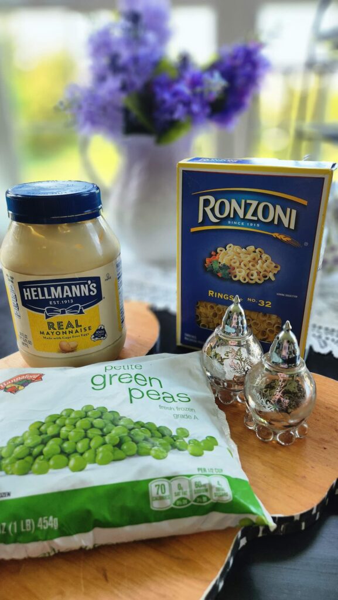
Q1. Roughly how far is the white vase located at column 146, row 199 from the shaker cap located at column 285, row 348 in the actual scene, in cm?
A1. 47.0 cm.

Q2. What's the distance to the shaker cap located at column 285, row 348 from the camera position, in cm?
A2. 50.1 cm.

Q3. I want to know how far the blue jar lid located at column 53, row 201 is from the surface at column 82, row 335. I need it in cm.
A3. 13.2 cm.

